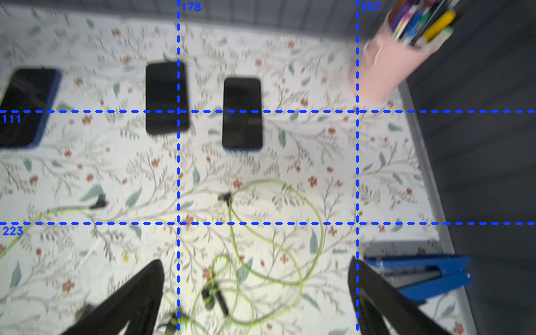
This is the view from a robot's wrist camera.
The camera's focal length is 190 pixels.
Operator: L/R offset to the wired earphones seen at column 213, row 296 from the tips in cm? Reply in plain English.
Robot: 6.4 centimetres to the left to line up with the wired earphones seen at column 213, row 296.
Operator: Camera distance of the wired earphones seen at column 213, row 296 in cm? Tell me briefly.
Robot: 25.2 centimetres.
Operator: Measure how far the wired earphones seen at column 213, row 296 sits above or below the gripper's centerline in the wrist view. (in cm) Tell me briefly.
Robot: Approximately 17.2 centimetres down.
